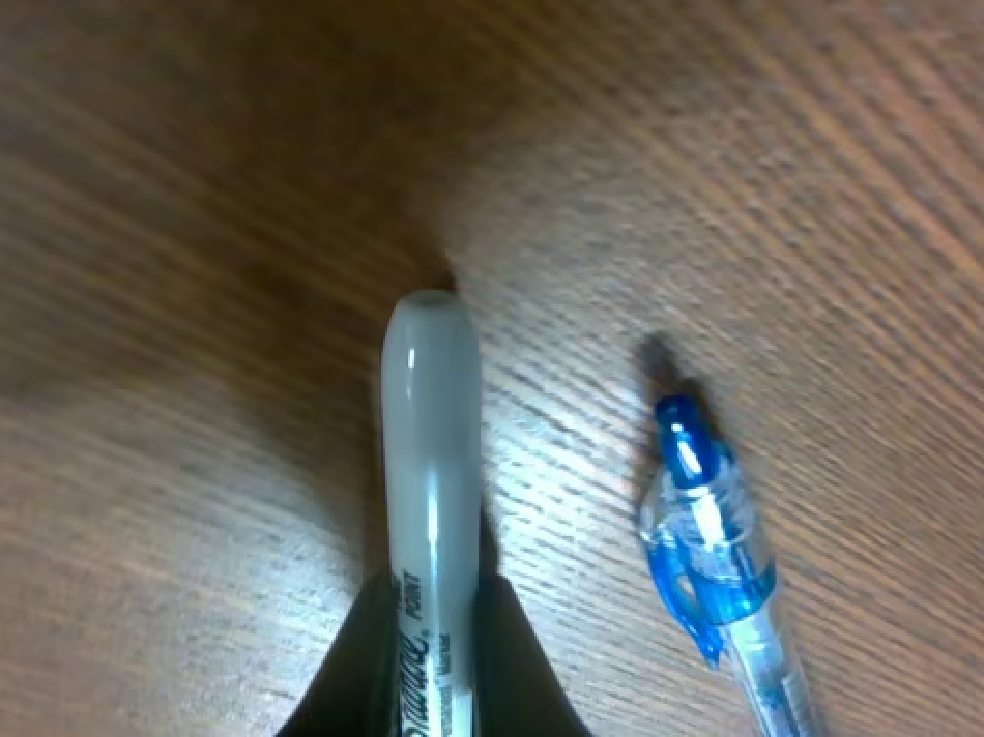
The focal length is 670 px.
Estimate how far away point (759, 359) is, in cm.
8.5
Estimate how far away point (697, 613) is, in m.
0.097
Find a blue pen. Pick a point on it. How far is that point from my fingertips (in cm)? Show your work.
Where the fingertips would meet: at (437, 608), depth ≈ 9.5 cm
Blue pen: at (705, 541), depth ≈ 8.6 cm
Ahead = object depth − fingertip depth = 8.6 − 9.5 = -0.9 cm
Right of the fingertips ≈ 3.4 cm
Down from the fingertips ≈ -1.2 cm
Distance = √(ahead² + right² + down²) = √((-0.9)² + 3.4² + (-1.2)²) = 3.7 cm
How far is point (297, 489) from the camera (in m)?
0.086
